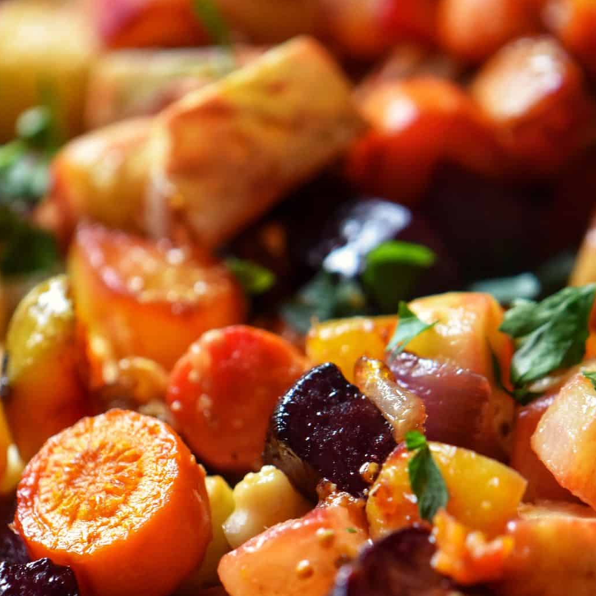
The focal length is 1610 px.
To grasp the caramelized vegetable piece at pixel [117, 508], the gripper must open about 2.9 centimeters.
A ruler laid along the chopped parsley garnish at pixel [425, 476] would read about 1.3 centimeters.
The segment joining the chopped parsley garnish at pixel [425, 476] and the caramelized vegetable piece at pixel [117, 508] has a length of 5.0 centimeters.
